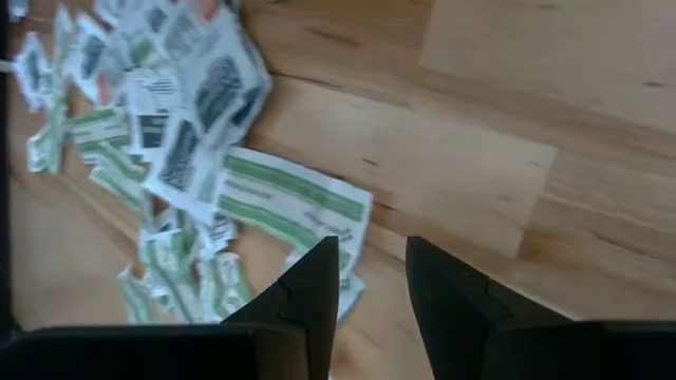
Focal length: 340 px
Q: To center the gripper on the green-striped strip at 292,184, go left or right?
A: left
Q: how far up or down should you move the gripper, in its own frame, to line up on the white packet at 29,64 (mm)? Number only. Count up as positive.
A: 54
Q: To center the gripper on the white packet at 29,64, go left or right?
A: left
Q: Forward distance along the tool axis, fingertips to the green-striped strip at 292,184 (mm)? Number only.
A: 44
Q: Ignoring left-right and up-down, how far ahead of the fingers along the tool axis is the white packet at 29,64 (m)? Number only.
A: 0.239
